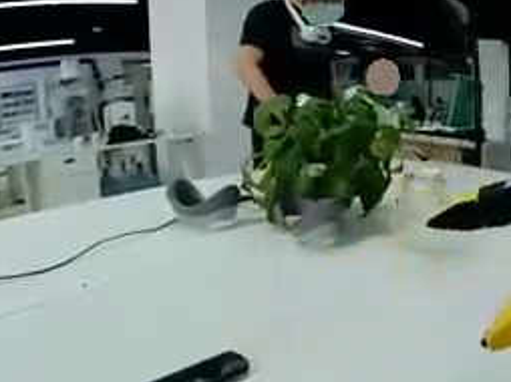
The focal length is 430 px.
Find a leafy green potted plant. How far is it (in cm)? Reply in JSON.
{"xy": [324, 153], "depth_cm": 80.2}
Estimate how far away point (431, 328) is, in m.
0.461
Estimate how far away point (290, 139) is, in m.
0.828
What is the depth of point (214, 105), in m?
3.030
